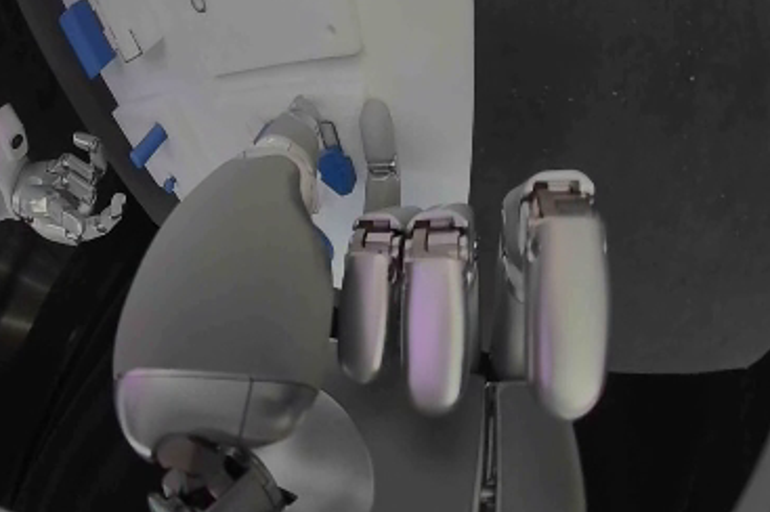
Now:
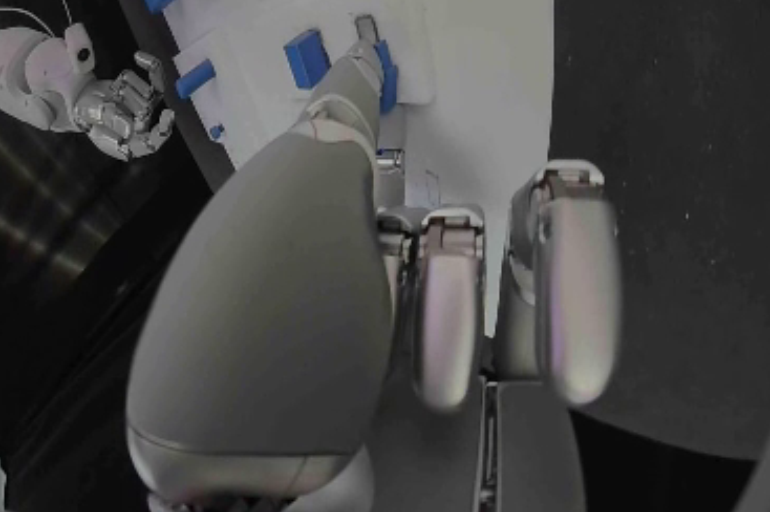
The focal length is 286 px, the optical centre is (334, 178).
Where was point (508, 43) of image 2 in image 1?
[439, 142]
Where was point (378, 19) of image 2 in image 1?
[337, 125]
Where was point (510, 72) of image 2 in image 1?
[440, 160]
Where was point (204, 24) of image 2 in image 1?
[150, 89]
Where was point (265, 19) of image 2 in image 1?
[224, 103]
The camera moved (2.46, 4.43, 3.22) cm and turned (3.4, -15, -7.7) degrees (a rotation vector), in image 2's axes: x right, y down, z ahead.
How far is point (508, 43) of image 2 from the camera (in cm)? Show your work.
Same point in image 1: (439, 142)
Lens distortion: too large to triangulate
Depth by eye ≈ 9.3 cm
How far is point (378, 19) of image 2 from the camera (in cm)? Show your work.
Same point in image 1: (337, 125)
Lens distortion: too large to triangulate
Depth by eye ≈ 11.6 cm
